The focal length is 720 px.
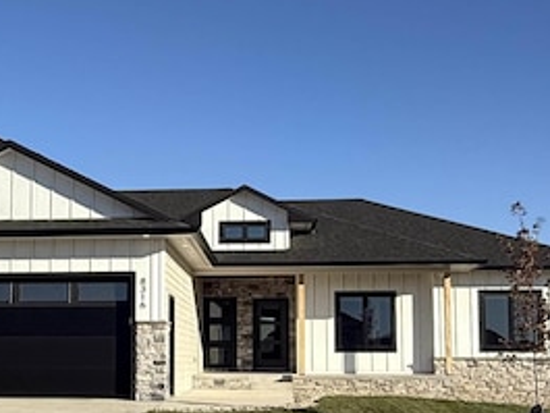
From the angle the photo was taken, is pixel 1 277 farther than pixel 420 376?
No

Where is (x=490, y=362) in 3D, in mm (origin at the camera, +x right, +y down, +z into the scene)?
(5959, 4402, 20307)

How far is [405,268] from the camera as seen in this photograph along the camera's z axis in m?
19.9

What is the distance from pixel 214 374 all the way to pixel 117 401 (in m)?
5.41

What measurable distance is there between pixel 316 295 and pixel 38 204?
352 inches

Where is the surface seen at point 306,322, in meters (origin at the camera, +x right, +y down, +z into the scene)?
(0.86, 3.36, 20.37)

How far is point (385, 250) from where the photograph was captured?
20.4m

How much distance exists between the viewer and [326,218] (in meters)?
23.5

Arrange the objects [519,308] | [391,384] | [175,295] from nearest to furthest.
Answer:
[519,308] < [175,295] < [391,384]

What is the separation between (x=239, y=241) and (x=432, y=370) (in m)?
6.63

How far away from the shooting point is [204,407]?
44.0 feet

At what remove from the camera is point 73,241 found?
14.6 meters

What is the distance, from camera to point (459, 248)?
71.3ft

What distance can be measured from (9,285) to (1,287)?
183 millimetres

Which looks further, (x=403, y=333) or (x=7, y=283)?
(x=403, y=333)

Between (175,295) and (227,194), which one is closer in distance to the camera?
(175,295)

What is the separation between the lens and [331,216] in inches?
948

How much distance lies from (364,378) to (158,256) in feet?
24.9

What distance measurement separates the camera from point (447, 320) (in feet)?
65.6

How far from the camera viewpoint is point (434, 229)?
23.5 m

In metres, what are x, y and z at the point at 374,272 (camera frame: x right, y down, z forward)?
(2.78, 1.95, 20.67)

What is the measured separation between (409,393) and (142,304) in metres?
8.55

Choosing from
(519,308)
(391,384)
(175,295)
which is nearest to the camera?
(519,308)
